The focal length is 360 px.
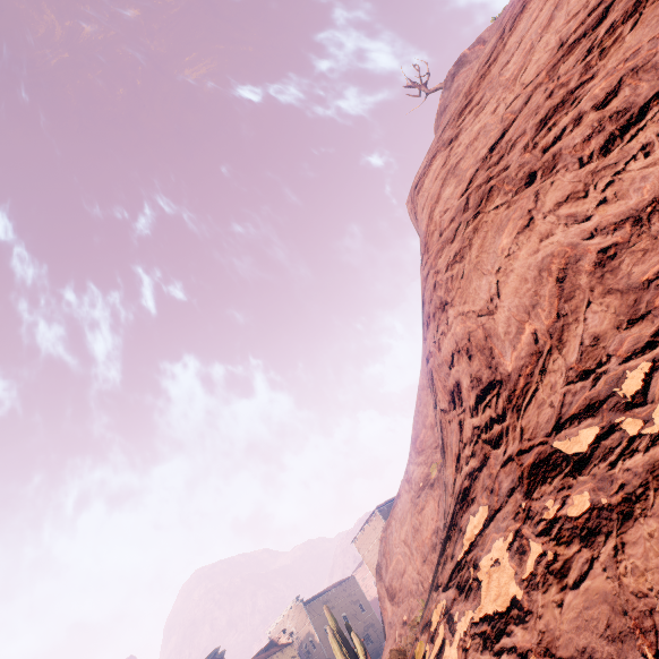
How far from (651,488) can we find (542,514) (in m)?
0.89

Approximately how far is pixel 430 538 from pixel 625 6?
1687cm

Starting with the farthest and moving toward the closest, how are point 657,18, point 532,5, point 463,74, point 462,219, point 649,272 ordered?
1. point 463,74
2. point 532,5
3. point 462,219
4. point 657,18
5. point 649,272

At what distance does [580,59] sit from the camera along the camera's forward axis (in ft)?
14.8

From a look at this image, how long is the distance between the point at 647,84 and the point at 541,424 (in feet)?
10.0

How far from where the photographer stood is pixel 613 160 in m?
3.33

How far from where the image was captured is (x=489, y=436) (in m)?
4.19

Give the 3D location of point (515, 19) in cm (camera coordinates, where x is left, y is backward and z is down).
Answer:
(-393, -776, -650)

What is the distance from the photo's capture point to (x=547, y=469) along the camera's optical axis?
2.71 metres

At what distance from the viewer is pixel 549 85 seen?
499cm

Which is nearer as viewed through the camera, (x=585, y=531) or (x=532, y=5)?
(x=585, y=531)

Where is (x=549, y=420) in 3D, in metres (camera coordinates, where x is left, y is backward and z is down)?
(-1.83, -3.04, 0.75)

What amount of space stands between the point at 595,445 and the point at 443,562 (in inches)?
117

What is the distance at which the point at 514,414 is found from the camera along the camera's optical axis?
12.3 feet

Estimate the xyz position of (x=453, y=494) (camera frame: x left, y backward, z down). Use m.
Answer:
(-1.79, -5.23, 2.37)

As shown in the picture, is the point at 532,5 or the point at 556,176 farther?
the point at 532,5

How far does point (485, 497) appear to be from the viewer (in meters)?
3.63

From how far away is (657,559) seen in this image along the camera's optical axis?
1506 mm

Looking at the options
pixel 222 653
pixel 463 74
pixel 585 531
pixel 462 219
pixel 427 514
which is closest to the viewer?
pixel 585 531

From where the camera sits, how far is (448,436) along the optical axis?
18.9ft

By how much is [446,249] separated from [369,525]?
4566cm

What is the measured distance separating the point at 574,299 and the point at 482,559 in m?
2.42

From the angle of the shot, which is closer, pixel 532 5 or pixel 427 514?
pixel 532 5
